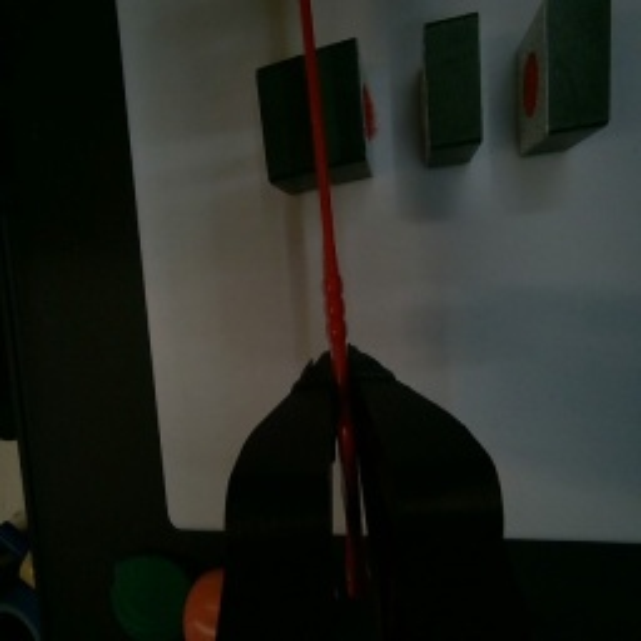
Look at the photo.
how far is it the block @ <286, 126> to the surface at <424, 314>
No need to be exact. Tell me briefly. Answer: Best guess: 4 in.
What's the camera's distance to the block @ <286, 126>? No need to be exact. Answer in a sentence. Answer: The block @ <286, 126> sits about 7 in away.
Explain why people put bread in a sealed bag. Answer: A sealed bag keeps bread from drying out and going stale quickly.
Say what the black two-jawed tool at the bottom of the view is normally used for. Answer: It is used for gripping and holding objects.
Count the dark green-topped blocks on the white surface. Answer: There are three dark green-topped blocks.
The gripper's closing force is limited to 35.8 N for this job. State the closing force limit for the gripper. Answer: The closing force limit is 35.8 N.
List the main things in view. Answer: Black gripper, thin red stick, dark green-topped blocks, white board, green and orange objects
